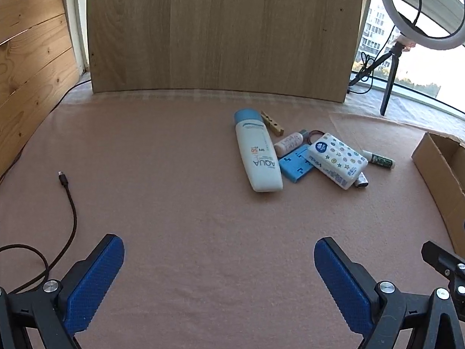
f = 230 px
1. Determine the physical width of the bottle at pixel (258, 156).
4.6 cm.
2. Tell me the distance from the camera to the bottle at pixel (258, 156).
27.6 cm.
